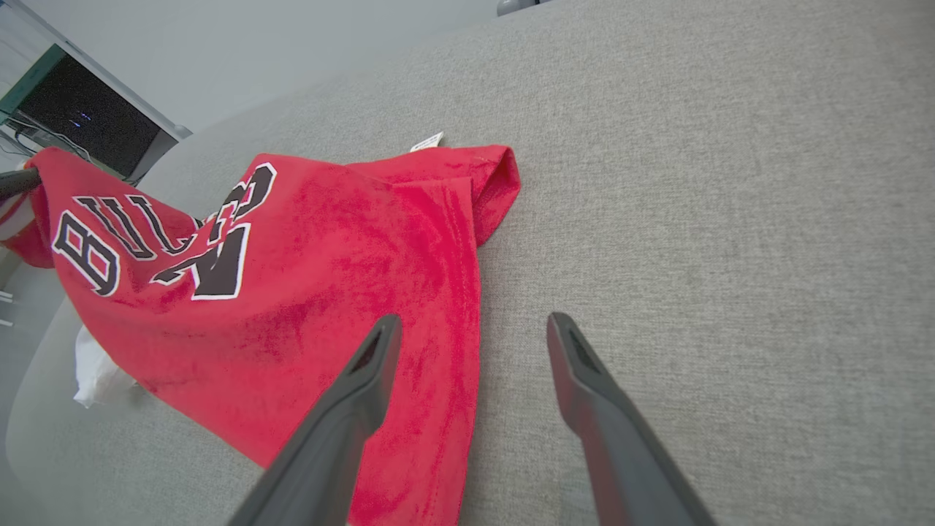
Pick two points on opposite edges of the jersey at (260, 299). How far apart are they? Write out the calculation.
Actual size ≈ 17.6 cm
Opposite edges: (260, 155), (260, 465)
Apparent size = 465 - 155 = 310 px
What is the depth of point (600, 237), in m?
0.161
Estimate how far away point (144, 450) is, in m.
0.229
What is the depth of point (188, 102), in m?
0.892
